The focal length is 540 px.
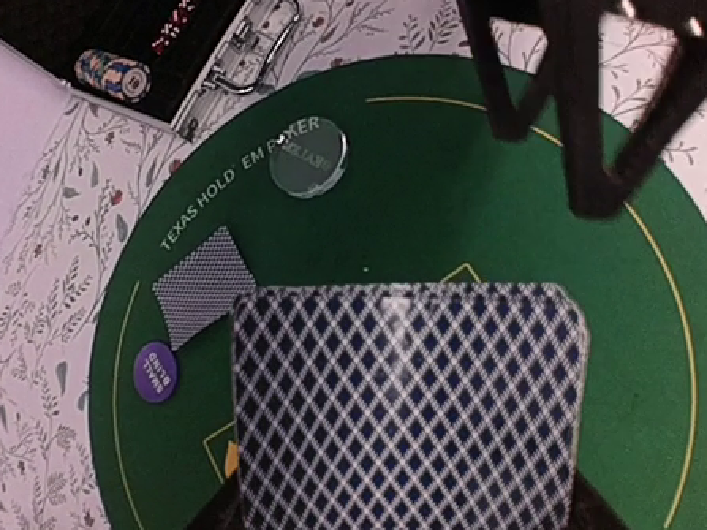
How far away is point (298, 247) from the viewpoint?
1.220 ft

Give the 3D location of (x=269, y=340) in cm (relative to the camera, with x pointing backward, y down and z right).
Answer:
(-7.8, 1.1, -1.2)

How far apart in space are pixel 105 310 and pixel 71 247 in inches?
3.63

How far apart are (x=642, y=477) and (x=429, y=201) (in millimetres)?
212

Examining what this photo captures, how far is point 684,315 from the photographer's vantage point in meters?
0.26

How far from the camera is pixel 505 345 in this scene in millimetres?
76

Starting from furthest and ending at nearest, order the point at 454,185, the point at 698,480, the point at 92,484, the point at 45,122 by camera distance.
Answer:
1. the point at 45,122
2. the point at 92,484
3. the point at 454,185
4. the point at 698,480

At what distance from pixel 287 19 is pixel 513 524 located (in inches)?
17.56

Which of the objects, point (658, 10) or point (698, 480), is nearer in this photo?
point (658, 10)

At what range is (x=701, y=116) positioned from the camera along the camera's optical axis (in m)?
0.28

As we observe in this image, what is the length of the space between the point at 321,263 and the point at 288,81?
160 millimetres

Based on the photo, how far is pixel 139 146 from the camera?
1.552 feet

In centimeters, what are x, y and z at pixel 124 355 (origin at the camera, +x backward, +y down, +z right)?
(-41.6, 7.6, -18.9)

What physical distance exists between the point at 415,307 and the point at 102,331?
1.399 ft

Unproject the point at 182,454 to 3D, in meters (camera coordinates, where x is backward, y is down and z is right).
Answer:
(-0.372, 0.141, -0.127)

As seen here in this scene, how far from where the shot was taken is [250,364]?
79mm

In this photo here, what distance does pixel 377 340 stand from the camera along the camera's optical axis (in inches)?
3.01

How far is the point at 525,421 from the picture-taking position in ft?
0.25

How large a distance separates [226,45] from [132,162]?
0.473ft

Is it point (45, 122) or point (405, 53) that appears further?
point (45, 122)

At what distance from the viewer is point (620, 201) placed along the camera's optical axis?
0.484 ft

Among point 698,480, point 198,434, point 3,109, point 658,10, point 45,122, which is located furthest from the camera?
point 45,122

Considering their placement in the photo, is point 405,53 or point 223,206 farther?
point 223,206
